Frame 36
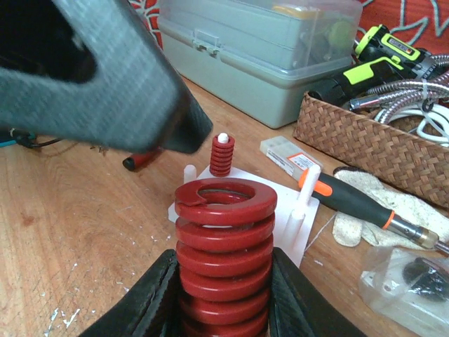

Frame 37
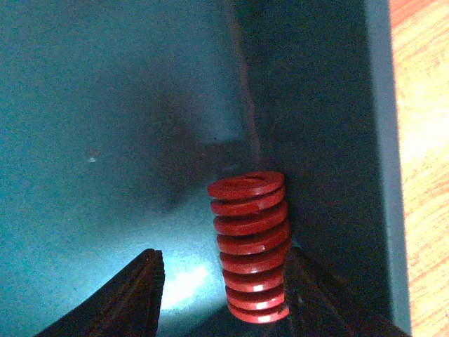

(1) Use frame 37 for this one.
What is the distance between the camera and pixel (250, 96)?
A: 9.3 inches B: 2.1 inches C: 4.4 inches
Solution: C
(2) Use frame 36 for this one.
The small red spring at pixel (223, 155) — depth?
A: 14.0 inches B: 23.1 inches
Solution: A
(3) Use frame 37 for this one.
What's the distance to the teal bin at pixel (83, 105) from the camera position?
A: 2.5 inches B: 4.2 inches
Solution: B
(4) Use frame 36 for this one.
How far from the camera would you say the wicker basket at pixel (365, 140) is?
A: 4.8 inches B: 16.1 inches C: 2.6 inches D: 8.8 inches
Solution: B
